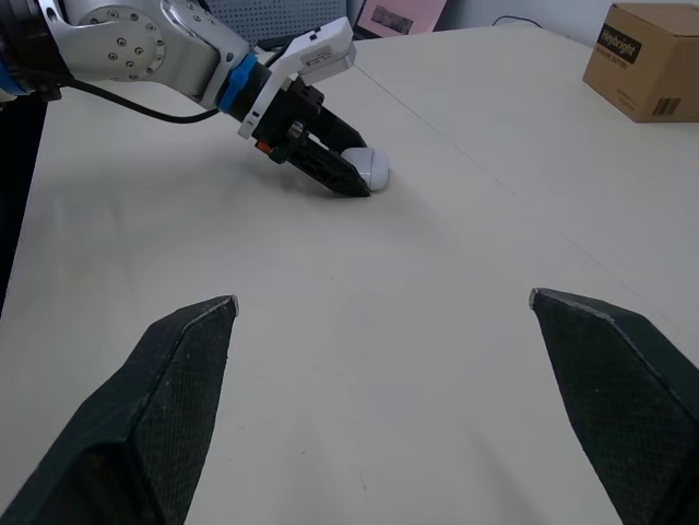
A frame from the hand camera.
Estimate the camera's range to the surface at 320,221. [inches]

13.3 inches

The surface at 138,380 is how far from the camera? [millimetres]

64 millimetres

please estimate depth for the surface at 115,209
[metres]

0.346 metres

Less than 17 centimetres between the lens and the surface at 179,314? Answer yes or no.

yes

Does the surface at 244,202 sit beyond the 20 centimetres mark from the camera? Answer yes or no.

yes

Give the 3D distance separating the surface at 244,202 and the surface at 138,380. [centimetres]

30.2 centimetres

